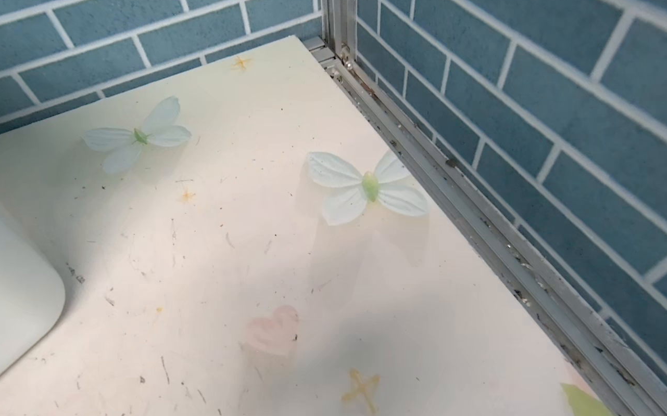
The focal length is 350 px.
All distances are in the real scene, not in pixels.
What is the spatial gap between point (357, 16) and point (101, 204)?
0.357 m

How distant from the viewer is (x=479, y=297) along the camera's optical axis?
23.6 centimetres

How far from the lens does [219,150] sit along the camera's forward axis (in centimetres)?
33.4

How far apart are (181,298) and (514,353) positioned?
8.70 inches

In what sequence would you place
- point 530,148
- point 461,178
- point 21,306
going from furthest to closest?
1. point 461,178
2. point 530,148
3. point 21,306

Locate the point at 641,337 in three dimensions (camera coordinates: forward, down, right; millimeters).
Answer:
(248, 85, 213)

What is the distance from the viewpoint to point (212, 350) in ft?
0.718

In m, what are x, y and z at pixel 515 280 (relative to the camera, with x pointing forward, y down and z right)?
(0.266, 0.051, 0.135)

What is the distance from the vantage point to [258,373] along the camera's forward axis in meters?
0.209

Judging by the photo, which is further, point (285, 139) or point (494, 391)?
point (285, 139)

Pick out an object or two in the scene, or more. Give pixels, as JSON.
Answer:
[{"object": "metal edge rail", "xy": [481, 231]}]

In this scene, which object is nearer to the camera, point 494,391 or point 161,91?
point 494,391

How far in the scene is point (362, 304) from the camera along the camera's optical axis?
9.25 inches

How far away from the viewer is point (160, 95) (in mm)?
394

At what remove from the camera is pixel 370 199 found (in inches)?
11.41

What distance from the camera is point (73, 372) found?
213 millimetres

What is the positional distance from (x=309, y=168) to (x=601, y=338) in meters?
0.252

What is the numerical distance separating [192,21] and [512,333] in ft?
1.405
